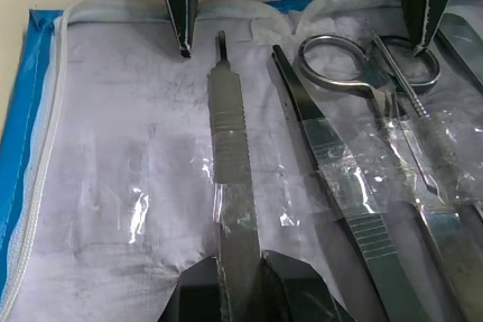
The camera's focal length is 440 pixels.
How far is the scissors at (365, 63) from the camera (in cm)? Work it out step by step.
True span ≈ 3.9 cm
Edge pixels: (312, 36), (422, 92)
Apparent span = √((422 - 312)² + (92 - 36)²) = 123 px
Distance from the camera = focal length · true span / apparent span = 440 · 3.9 / 123 = 14.0 cm
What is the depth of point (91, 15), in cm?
14.2
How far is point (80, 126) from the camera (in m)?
0.120
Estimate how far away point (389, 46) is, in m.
0.143
